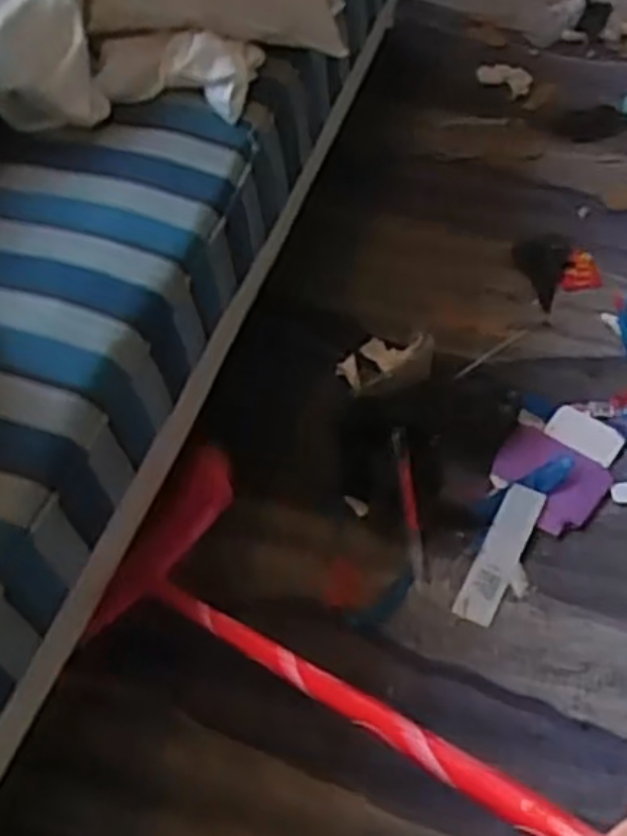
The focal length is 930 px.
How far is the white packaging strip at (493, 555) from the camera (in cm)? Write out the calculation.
Endpoints: (538, 492), (476, 625)
Actual span: about 18.1 cm
Span in pixels = sqrt((538 - 476)^2 + (625 - 492)^2) = 147 px
Depth = focal length * actual span / span in pixels = 930 * 18.1 / 147 = 114.5 cm
